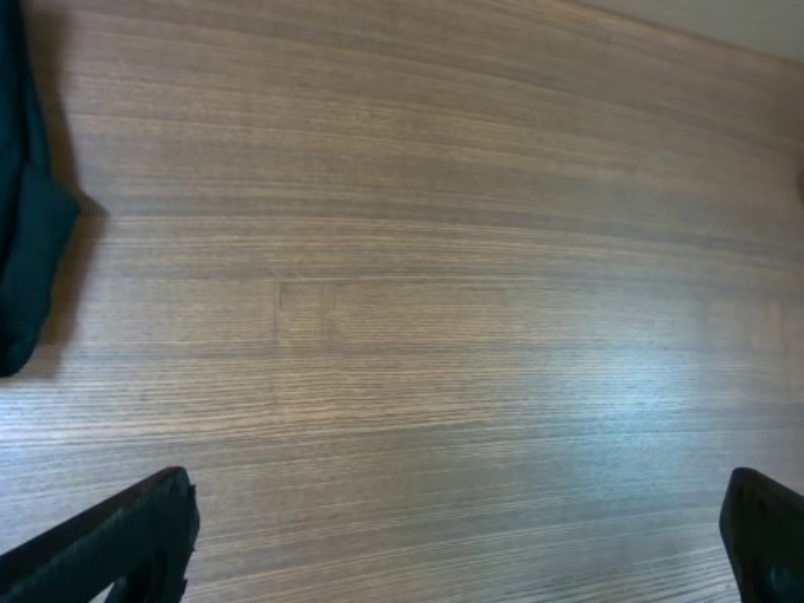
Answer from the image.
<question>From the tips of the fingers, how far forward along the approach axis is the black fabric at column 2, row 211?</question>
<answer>The black fabric at column 2, row 211: 0.207 metres.</answer>
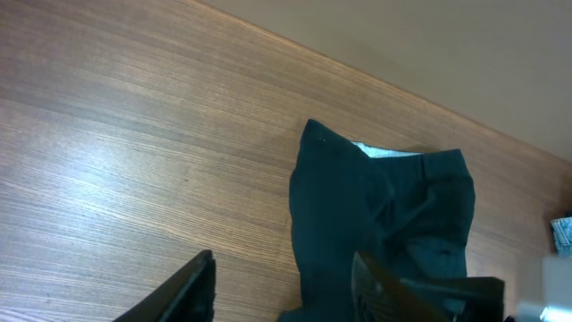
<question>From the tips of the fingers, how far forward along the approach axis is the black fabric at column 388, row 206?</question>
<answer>The black fabric at column 388, row 206: 0.320 metres.</answer>
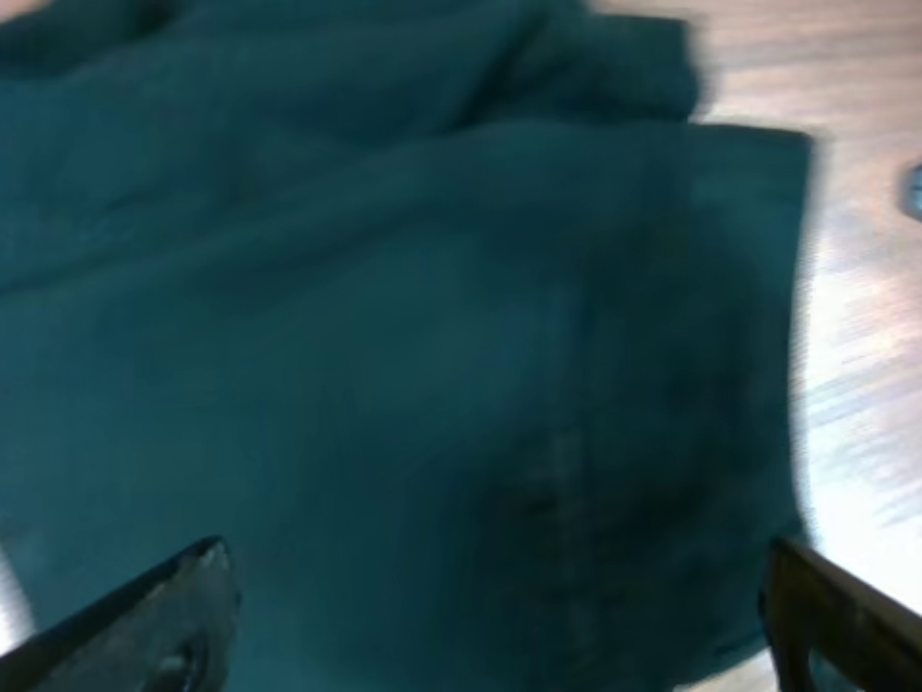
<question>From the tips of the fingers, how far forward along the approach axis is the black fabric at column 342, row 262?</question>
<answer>The black fabric at column 342, row 262: 0.136 metres.</answer>
